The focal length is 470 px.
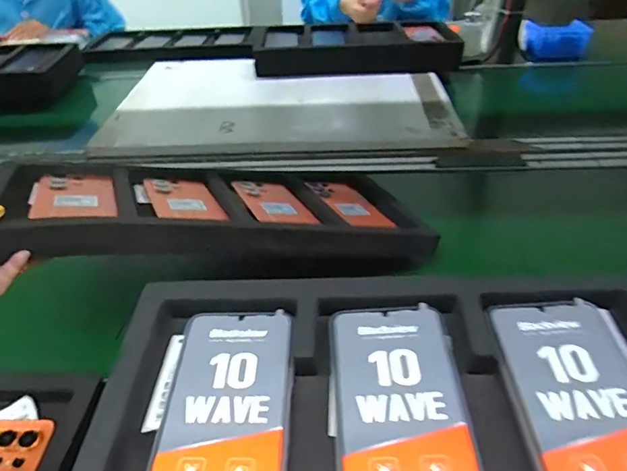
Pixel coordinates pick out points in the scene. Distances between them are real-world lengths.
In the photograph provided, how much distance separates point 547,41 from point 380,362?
114.7cm

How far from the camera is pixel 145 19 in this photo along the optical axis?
2.402 meters

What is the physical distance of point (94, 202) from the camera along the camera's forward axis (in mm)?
505

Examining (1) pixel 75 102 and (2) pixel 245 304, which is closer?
(2) pixel 245 304

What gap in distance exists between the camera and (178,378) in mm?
313

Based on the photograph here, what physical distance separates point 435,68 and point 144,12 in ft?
6.161

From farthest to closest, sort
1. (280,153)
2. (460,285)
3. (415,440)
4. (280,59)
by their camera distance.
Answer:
(280,59) → (280,153) → (460,285) → (415,440)

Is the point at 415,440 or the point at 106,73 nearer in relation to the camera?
the point at 415,440

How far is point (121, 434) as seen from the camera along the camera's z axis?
0.282 meters

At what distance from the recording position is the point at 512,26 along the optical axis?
1.106 meters

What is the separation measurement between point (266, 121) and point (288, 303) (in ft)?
2.111

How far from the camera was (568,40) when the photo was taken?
1136 millimetres

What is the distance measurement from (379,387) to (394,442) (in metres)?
0.036

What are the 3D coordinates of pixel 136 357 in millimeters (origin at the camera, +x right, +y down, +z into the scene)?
(-120, 83, 318)

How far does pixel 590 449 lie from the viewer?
264 mm

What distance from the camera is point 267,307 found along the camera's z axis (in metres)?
0.349

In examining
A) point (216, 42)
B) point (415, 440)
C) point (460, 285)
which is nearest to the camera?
point (415, 440)

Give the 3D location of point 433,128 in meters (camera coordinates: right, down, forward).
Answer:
(0.220, -0.196, 0.864)

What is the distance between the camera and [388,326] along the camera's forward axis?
1.090ft

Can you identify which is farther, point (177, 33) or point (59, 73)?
point (177, 33)

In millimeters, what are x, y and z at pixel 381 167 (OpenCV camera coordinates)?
(115, -115, 789)

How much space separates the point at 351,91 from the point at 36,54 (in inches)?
31.22

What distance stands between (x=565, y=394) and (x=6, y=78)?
1258 millimetres
